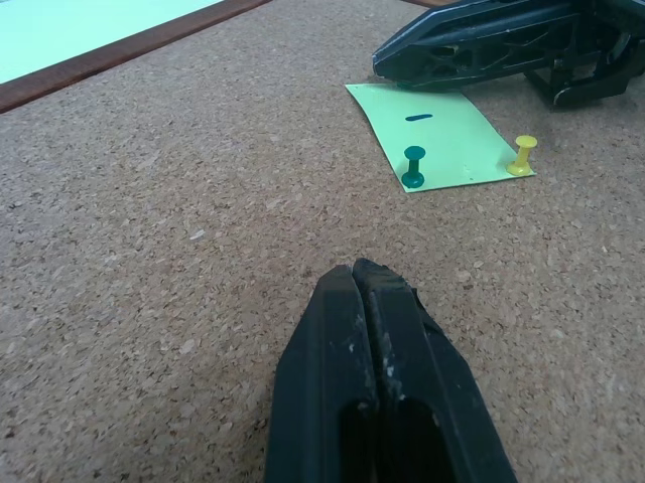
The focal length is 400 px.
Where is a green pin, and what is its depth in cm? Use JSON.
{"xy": [413, 178], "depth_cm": 13.6}
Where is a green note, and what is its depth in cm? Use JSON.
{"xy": [467, 153], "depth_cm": 15.0}
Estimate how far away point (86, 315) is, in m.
0.099
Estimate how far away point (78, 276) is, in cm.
10.6
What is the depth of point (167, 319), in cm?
9.9
